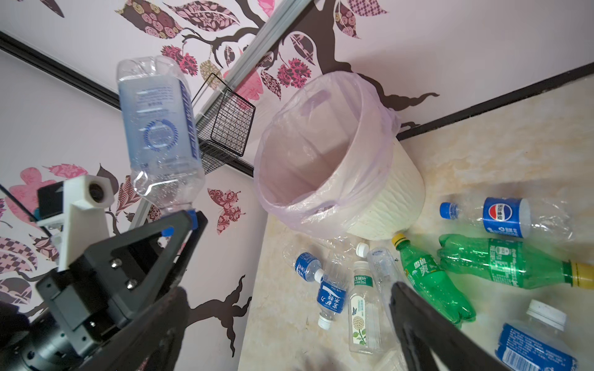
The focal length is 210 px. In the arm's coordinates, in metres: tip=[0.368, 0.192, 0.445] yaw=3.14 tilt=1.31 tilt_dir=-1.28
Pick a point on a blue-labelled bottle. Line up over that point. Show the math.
Blue-labelled bottle: pixel (168, 172)
Going straight down, the gripper lands at: (493, 345)
Error right in the picture ≈ -0.094 m
Error up in the picture ≈ 0.101 m
Picture right, in the arm's axes = (cos(yaw), sin(yaw)) = (cos(3.14), sin(3.14)) = (-1.000, 0.002)
Picture up, in the arm's axes = (-sin(yaw), cos(yaw)) = (-0.002, -1.000)
Move = error right × picture right + error up × picture up = -0.094 × (-1.000, 0.002) + 0.101 × (-0.002, -1.000) = (0.094, -0.101) m
Goal = tip + move = (0.368, 0.192) + (0.094, -0.101) = (0.462, 0.091) m
Length of the move = √(0.094² + (-0.101)²) = 0.138 m
Lined up already (within 0.02 m)? 0.138 ≥ 0.02, so no
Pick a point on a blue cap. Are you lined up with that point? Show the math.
Blue cap: pixel (448, 209)
Going straight down, the gripper lands at: (493, 345)
Error right in the picture ≈ 0.041 m (measured in the arm's xy plane; from this camera angle, the point appears left of the landing spot)
Error up in the picture ≈ 0.188 m
Picture right, in the arm's axes = (cos(yaw), sin(yaw)) = (cos(3.14), sin(3.14)) = (-1.000, 0.002)
Picture up, in the arm's axes = (-sin(yaw), cos(yaw)) = (-0.002, -1.000)
Move = error right × picture right + error up × picture up = 0.041 × (-1.000, 0.002) + 0.188 × (-0.002, -1.000) = (-0.041, -0.188) m
Goal = tip + move = (0.368, 0.192) + (-0.041, -0.188) = (0.327, 0.004) m
Length of the move = √((-0.041)² + (-0.188)²) = 0.192 m
Lined up (within 0.02 m)? 0.192 ≥ 0.02, so no
